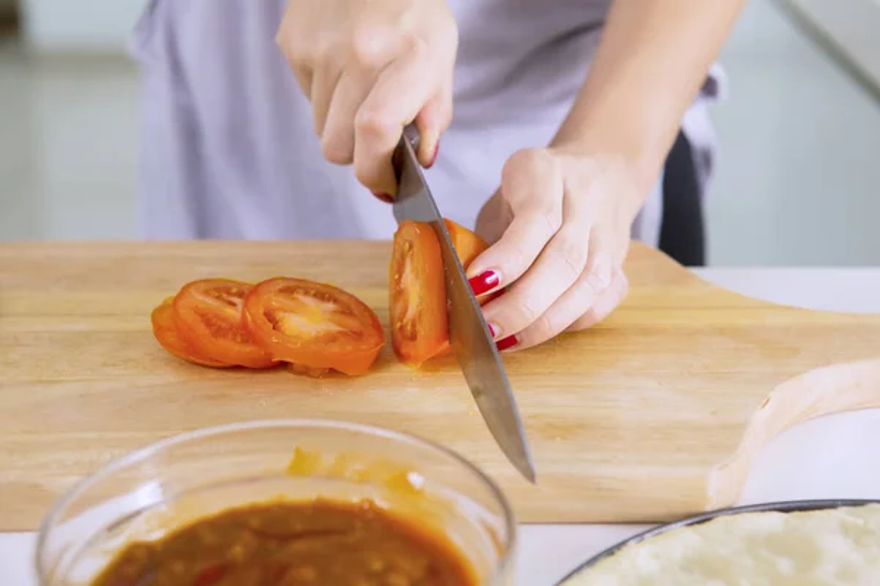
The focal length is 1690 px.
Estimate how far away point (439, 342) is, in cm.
78.4
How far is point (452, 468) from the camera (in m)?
0.583
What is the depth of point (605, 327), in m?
0.840
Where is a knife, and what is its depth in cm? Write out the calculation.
Location: (464, 315)
Edge pixels: (399, 142), (528, 479)
Span in the image = √((528 - 399)² + (479 - 142)²) = 361 px
Actual span ≈ 15.6 cm
Depth = focal length × actual span / span in the image = 1690 × 15.6 / 361 = 73.0 cm
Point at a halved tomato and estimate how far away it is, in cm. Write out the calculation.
Location: (426, 289)
Edge pixels: (411, 364), (443, 220)
Span in the image = √((443 - 411)² + (364 - 220)²) = 148 px
Actual span ≈ 6.8 cm
Depth = focal length × actual span / span in the image = 1690 × 6.8 / 148 = 77.6 cm
